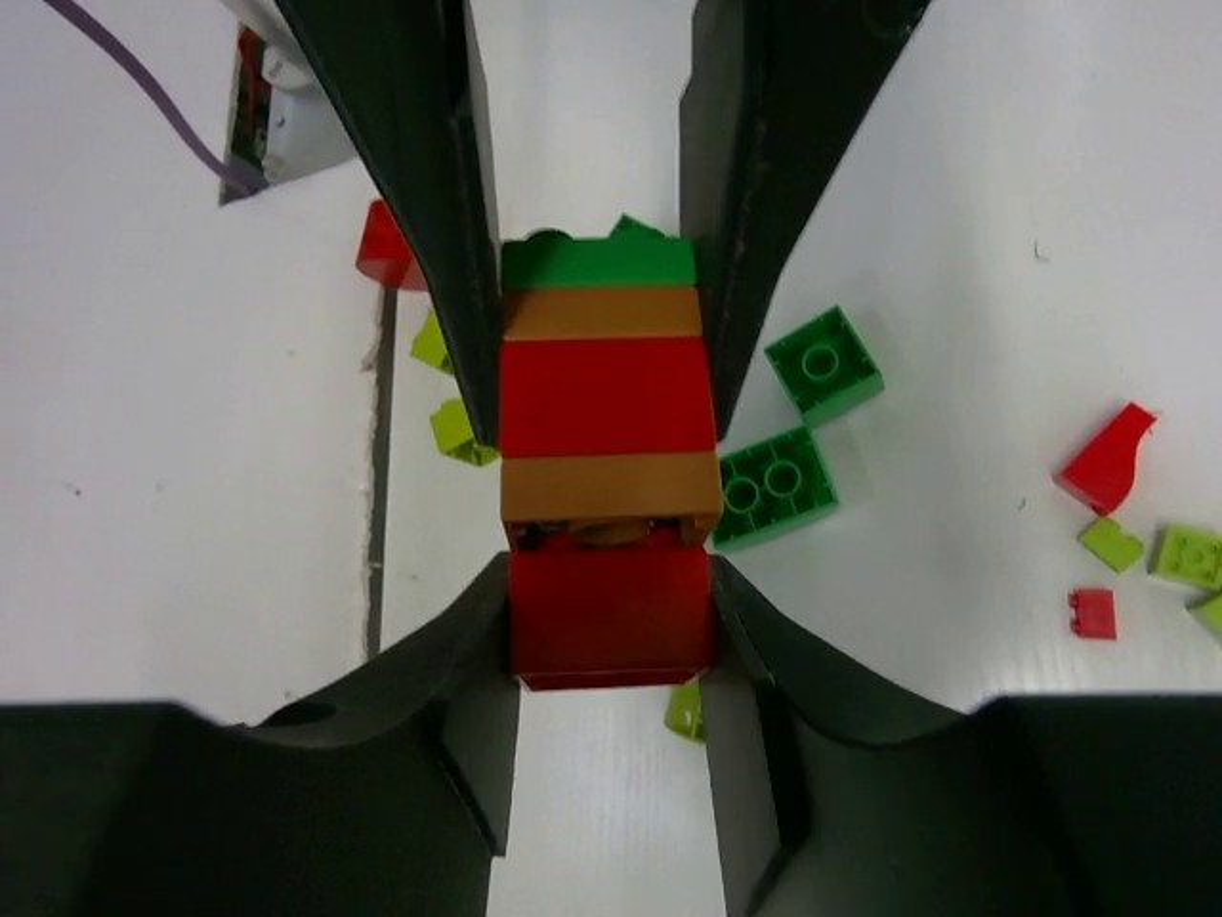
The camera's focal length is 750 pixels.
the green brick @ x=825, y=367 aperture needed: 3.1 centimeters
the green brick @ x=825, y=367 z-depth: 27.6 centimeters
